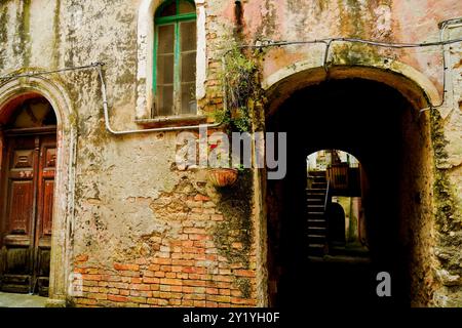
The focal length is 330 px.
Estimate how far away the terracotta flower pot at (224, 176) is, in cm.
387.9
